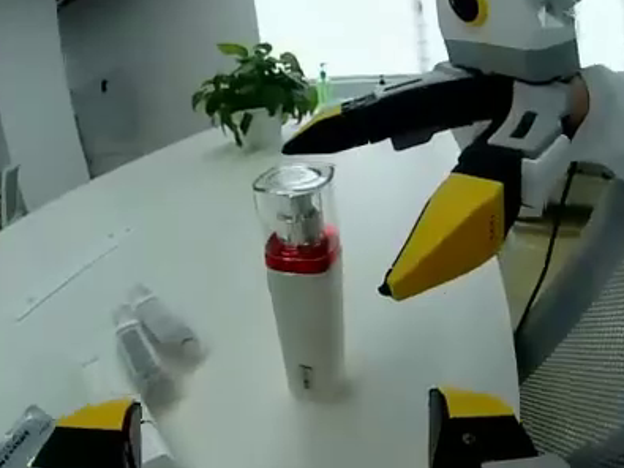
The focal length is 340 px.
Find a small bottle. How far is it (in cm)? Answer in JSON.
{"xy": [293, 193], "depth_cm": 16.3}
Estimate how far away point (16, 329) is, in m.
0.349
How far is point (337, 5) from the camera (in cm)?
198.2
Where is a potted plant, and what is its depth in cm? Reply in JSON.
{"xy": [247, 100], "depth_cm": 93.6}
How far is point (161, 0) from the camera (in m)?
2.415
